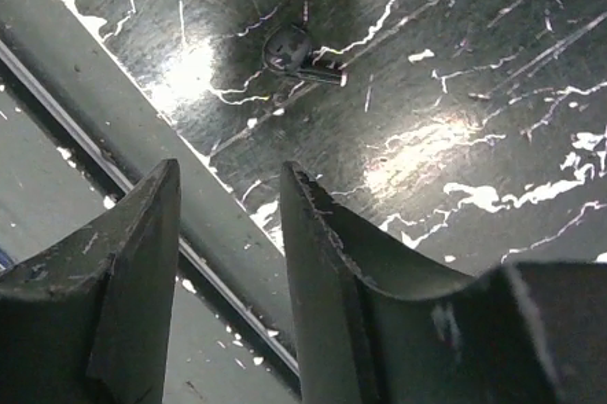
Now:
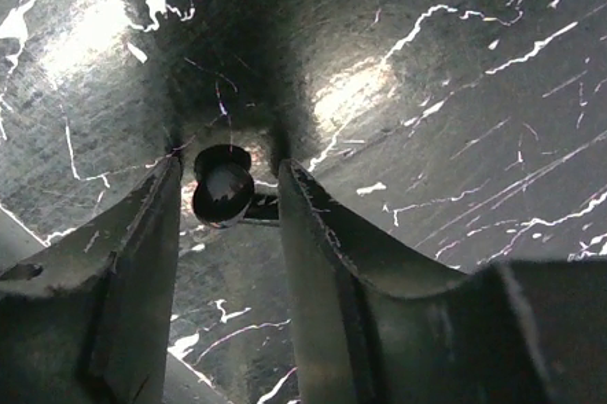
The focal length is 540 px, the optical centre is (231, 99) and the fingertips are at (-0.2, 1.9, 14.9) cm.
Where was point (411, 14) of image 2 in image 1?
out of view
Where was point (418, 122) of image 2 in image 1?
out of view
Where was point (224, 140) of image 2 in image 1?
[300, 11]
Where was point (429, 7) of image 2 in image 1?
out of view
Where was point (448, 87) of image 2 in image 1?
out of view
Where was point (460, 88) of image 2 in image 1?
out of view
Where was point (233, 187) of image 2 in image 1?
[307, 52]
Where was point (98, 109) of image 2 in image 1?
out of view
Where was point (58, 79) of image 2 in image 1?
out of view
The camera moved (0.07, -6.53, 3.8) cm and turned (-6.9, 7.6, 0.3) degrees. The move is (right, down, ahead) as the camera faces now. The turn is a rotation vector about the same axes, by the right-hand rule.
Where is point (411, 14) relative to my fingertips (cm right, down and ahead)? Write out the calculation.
Same point in image 1: out of view, so can't triangulate
Depth by eye: about 13.4 cm
Right of the camera = (x - centre x) * depth / focal length = (411 - 231) * 13.4 / 540 = 4.5 cm
Down from the camera = (y - centre y) * depth / focal length = (14 - 99) * 13.4 / 540 = -2.1 cm
Offset = (right, down, depth) - fingertips = (4.5, -2.1, 13.4) - (-0.2, 1.9, 14.9) = (4.7, -4.0, -1.5) cm
If I closed now, would that point be between the fingertips? no
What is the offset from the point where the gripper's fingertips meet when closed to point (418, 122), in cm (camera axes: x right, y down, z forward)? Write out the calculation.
Same point in image 1: out of view, so can't triangulate
Depth by eye: about 14.8 cm
Right of the camera = (x - centre x) * depth / focal length = (418 - 231) * 14.8 / 540 = 5.1 cm
Down from the camera = (y - centre y) * depth / focal length = (122 - 99) * 14.8 / 540 = 0.6 cm
Offset = (right, down, depth) - fingertips = (5.1, 0.6, 14.8) - (-0.2, 1.9, 14.9) = (5.3, -1.3, -0.1) cm
If I closed now, would that point be between the fingertips? no
